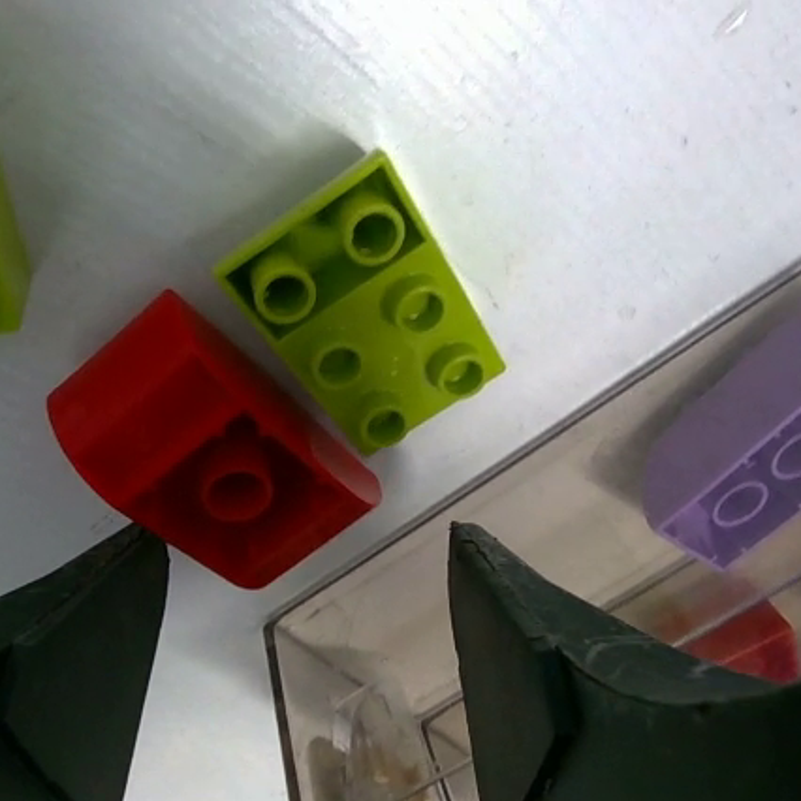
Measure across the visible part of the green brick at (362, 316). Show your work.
True span ≈ 3.1 cm
Endpoints: (291, 368), (444, 258)
Span in pixels = √((444 - 291)² + (368 - 258)²) = 188 px
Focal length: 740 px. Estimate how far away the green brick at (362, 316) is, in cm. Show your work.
Depth = focal length × true span / span in pixels = 740 × 3.1 / 188 = 12.2 cm
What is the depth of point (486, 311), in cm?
14.8
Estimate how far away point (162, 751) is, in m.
0.219
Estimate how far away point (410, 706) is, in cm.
23.1
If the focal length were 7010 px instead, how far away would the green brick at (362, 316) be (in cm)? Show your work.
Depth = focal length × true span / span in pixels = 7010 × 3.1 / 188 = 115.6 cm
